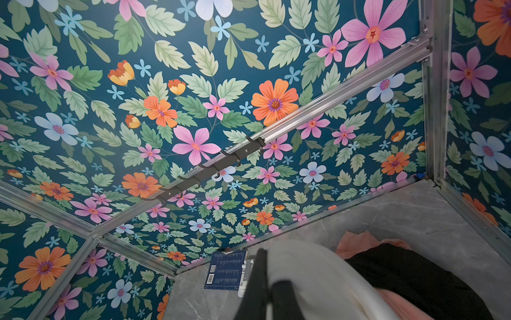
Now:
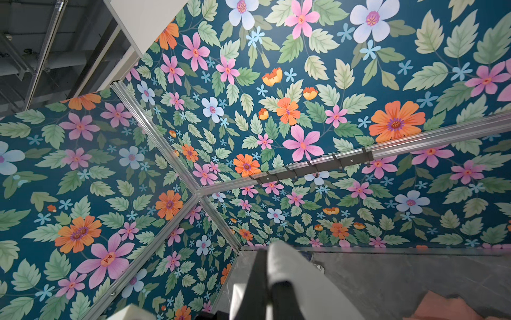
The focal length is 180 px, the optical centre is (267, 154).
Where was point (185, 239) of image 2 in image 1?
[87, 298]
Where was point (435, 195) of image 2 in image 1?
[328, 161]
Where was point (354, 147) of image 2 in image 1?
[247, 136]
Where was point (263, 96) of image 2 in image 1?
[122, 99]
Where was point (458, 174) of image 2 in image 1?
[338, 138]
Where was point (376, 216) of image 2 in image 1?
[290, 194]
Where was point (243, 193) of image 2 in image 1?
[153, 215]
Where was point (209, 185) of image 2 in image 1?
[105, 221]
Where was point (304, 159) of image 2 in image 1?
[203, 161]
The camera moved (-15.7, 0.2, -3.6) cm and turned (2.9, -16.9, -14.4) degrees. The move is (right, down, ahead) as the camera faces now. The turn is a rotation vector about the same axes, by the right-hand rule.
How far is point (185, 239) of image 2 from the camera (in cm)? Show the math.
Same point in image 1: (87, 298)
Lens distortion: small, but non-square pixels can throw off triangulation
Depth by eye ≈ 82.9 cm
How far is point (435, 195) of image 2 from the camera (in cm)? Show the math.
Same point in image 1: (328, 161)
Lens distortion: small
Without the rotation = (328, 161) rotated by (-2.9, 16.9, 14.4) degrees = (390, 197)
Disparity in x = 390 - 435 = -45 px
Pixels from centre = 390 - 267 = 123 px
Depth = (focal length · move right - pixels from centre · move ahead) / disparity = (180 · (-15.7) - 123 · (-3.6)) / (-45) = (-2826 - (-442.8)) / (-45) = -2383.2 / (-45) = 53.0 cm
